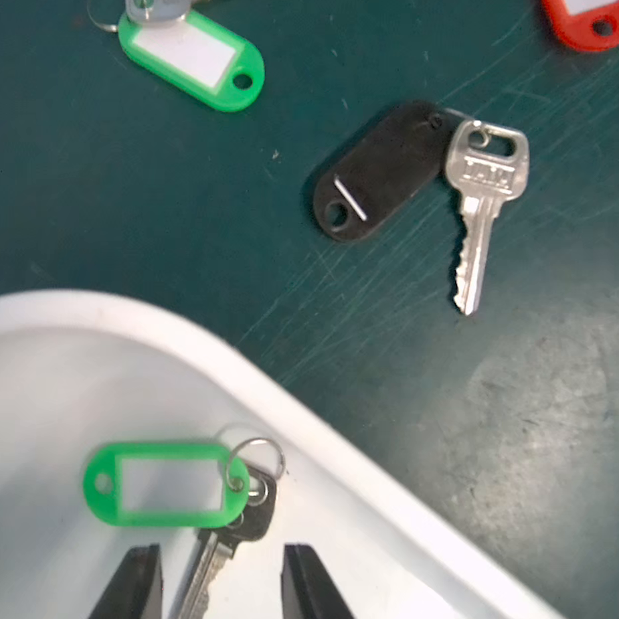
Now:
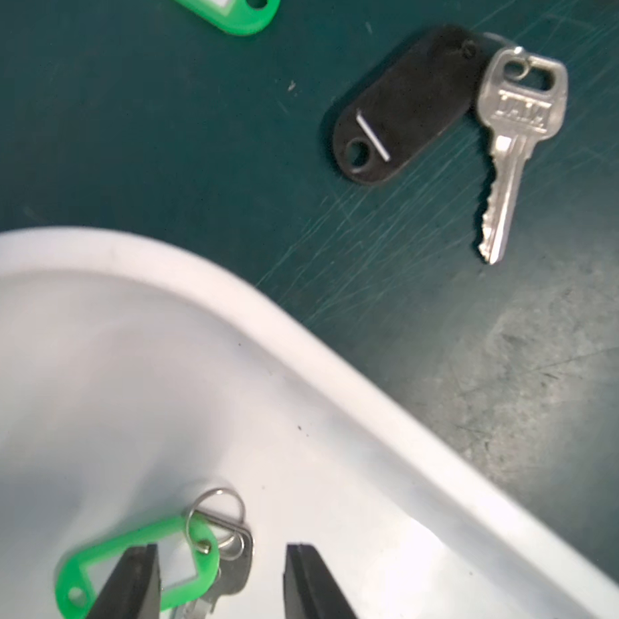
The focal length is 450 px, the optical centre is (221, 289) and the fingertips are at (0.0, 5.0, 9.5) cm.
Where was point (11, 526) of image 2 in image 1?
[10, 563]
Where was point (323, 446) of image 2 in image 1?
[311, 491]
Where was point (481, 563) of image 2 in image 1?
[471, 613]
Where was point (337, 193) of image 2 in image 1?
[319, 249]
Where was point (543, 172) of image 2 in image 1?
[511, 230]
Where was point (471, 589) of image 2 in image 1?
out of view
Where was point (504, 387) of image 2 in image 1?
[486, 433]
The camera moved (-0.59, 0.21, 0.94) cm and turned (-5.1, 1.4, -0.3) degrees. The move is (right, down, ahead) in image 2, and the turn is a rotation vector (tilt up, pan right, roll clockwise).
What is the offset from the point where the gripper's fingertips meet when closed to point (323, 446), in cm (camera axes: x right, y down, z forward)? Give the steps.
In image 1: (311, 491)
Lens distortion: small
Without the rotation = (311, 491) rotated by (5.1, -1.4, 0.3) degrees = (296, 444)
Shift in x = 296 - 323 = -27 px
Pixels from centre = 296 - 221 = 75 px
Depth = (focal length * move right - pixels from centre * move ahead) / shift = (450 * (-0.59) - 75 * 0.94) / (-27) = (-265.5 - 70.5) / (-27) = -336 / (-27) = 12.4 cm
Right of the camera ≈ 2.8 cm
Down from the camera ≈ 4.0 cm
Offset = (right, down, depth) - fingertips = (2.8, 4.0, 12.4) - (0.0, 5.0, 9.5) = (2.8, -1.0, 2.9) cm
Between the fingers? no
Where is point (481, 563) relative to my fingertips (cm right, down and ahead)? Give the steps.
In image 1: (471, 613)
Lens distortion: small
Without the rotation = (471, 613) rotated by (5.1, -1.4, 0.3) degrees = (442, 553)
Shift in x = 442 - 481 = -39 px
Pixels from centre = 442 - 221 = 221 px
Depth = (focal length * move right - pixels from centre * move ahead) / shift = (450 * (-0.59) - 221 * 0.94) / (-39) = (-265.5 - 207.74) / (-39) = -473.24 / (-39) = 12.1 cm
Right of the camera ≈ 7.0 cm
Down from the camera ≈ 6.8 cm
Offset = (right, down, depth) - fingertips = (7.0, 6.8, 12.1) - (0.0, 5.0, 9.5) = (7.0, 1.8, 2.6) cm
Between the fingers? no
